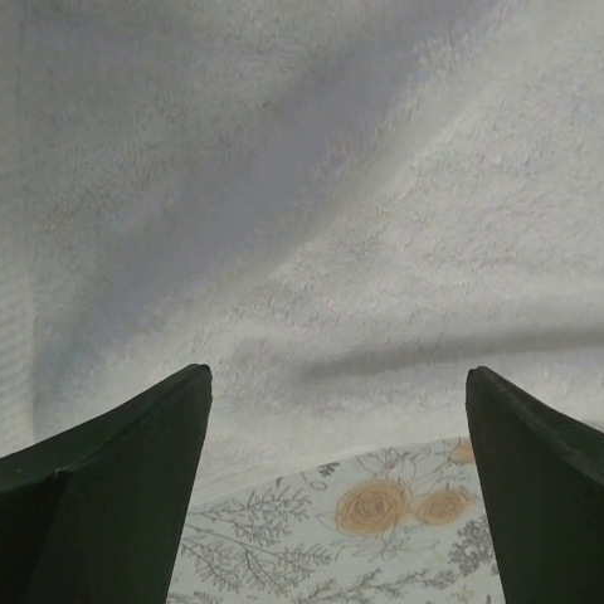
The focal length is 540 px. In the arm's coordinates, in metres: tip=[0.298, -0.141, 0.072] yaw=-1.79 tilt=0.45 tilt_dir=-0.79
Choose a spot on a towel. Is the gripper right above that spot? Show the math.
Towel: at (350, 198)
Where the gripper would land: (296, 278)
Offset right in the image ~ 0.020 m
Offset up in the image ~ 0.029 m
Image right, in the arm's axes = (cos(yaw), sin(yaw)) = (cos(-1.79), sin(-1.79)) = (-0.217, -0.976)
Image up, in the arm's axes = (-sin(yaw), cos(yaw)) = (0.976, -0.217)
Move = offset right * image right + offset up * image up = 0.020 * (-0.217, -0.976) + 0.029 * (0.976, -0.217) = (0.024, -0.026) m
Target = tip + move = (0.298, -0.141) + (0.024, -0.026) = (0.322, -0.167) m
Length of the move = sqrt(0.024**2 + (-0.026)**2) = 0.035 m
Lined up (within 0.02 m)? 0.035 >= 0.02, so no
